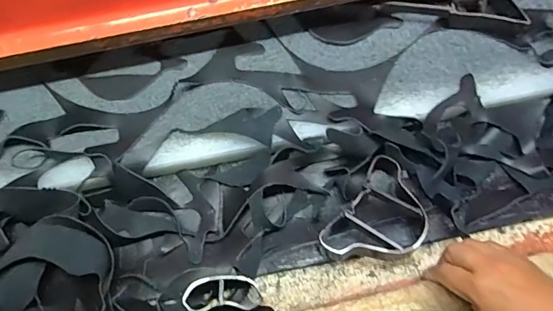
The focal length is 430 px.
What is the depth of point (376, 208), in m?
0.462
